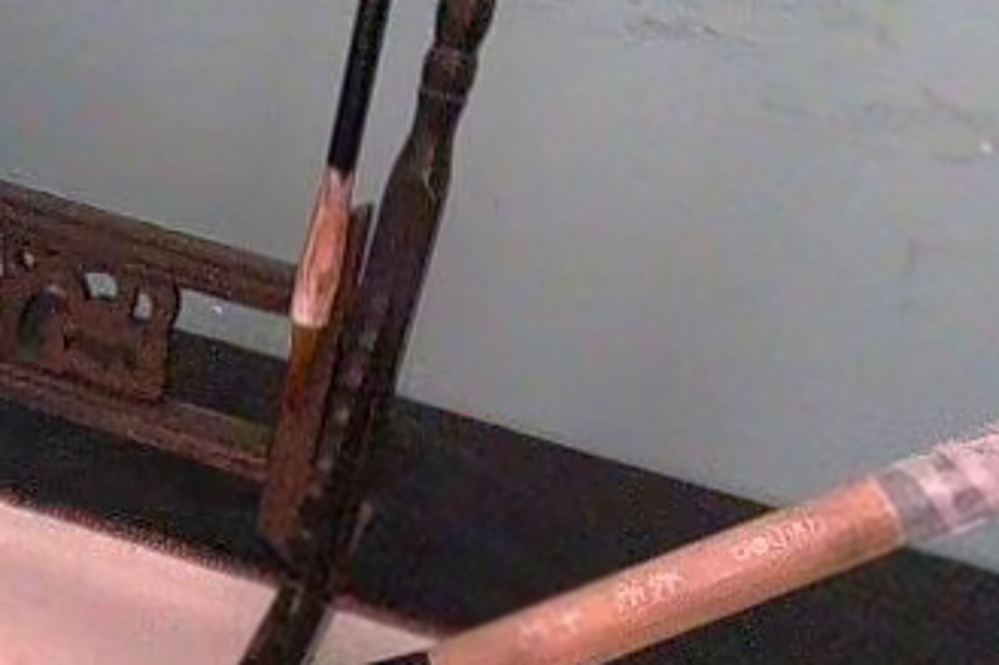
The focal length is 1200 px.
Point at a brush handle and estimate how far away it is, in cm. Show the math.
Pixel: (942, 493)
Opposite edges: (744, 525), (773, 599)
Apparent span = √((773 - 744)² + (599 - 525)²) = 79 px
True span ≈ 1.3 cm
Depth = focal length · true span / apparent span = 1200 · 1.3 / 79 = 19.7 cm
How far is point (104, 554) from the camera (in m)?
0.351
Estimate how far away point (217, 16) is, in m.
0.450
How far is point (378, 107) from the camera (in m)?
0.451
